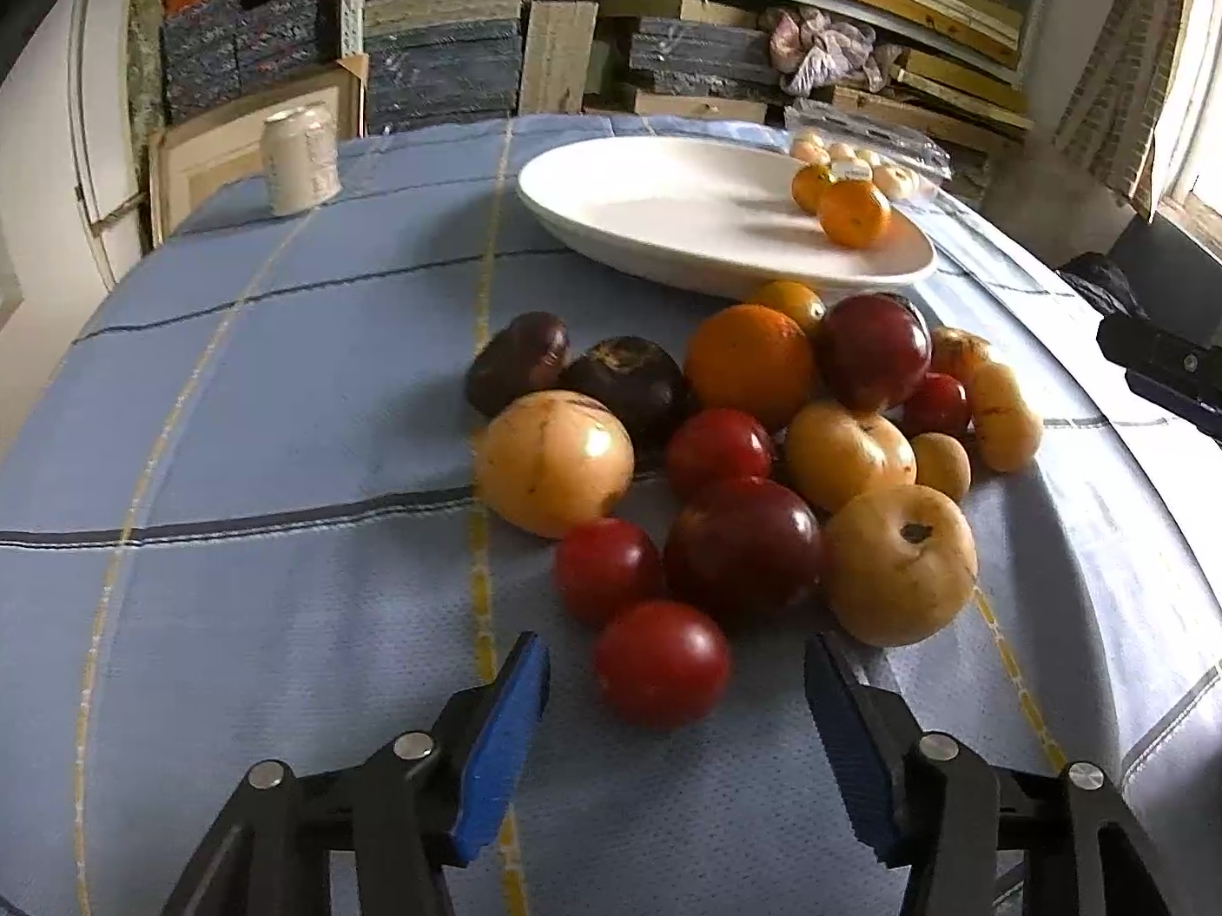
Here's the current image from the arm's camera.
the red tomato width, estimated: 1.2 in
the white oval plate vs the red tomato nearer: the red tomato
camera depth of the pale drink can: 10.4 in
